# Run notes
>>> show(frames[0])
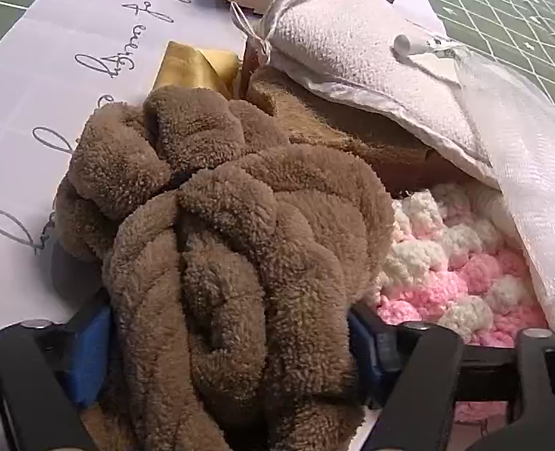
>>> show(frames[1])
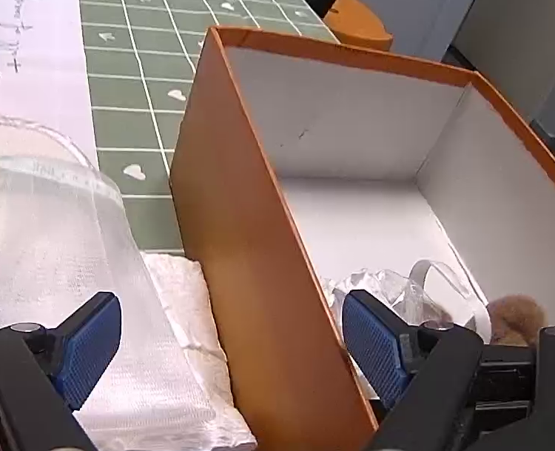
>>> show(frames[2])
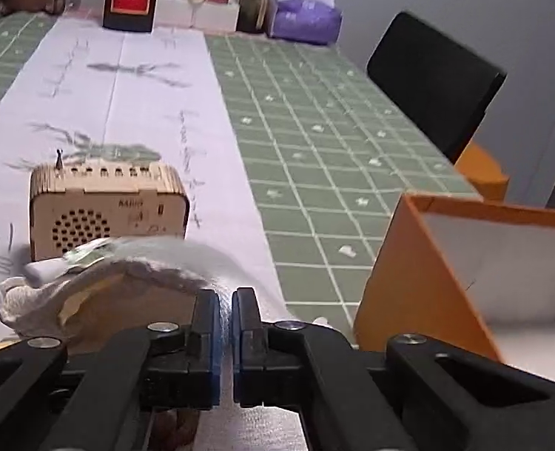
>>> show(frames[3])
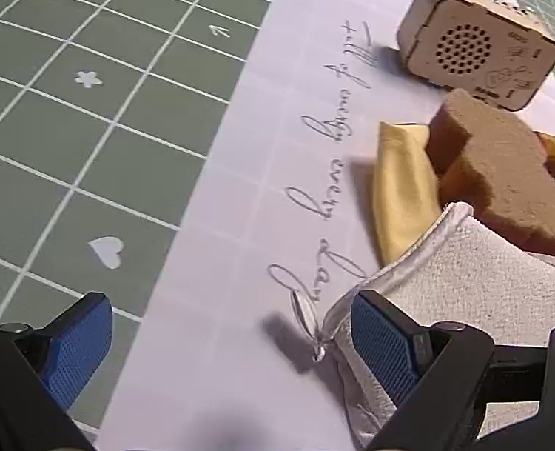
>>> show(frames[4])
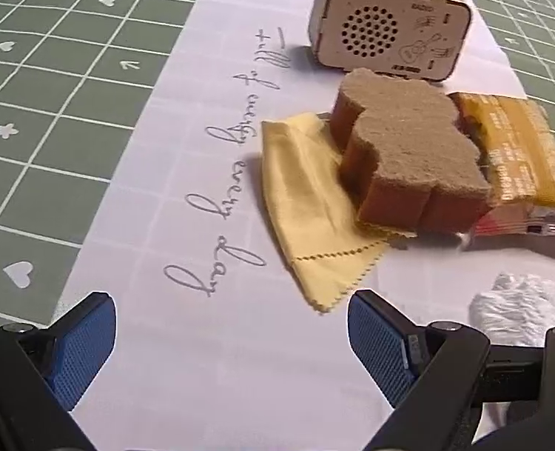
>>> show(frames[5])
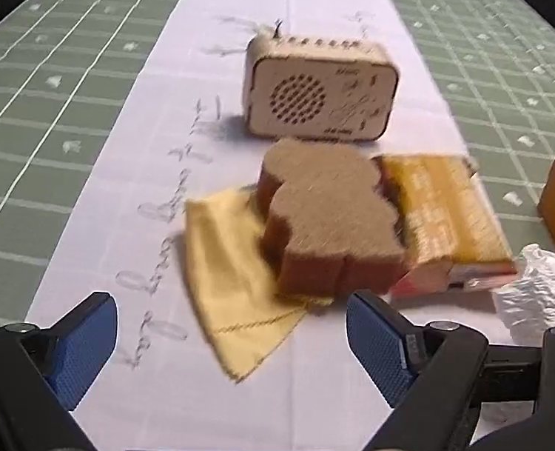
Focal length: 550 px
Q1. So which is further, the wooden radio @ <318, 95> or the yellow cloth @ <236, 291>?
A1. the wooden radio

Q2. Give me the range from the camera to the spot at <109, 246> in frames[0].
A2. 14.7cm

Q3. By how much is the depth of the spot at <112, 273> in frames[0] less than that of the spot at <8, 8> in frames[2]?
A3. 79.1cm

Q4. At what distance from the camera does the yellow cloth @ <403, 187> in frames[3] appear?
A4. 26.7cm

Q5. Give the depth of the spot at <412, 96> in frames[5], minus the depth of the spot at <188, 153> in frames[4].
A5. 21.1cm

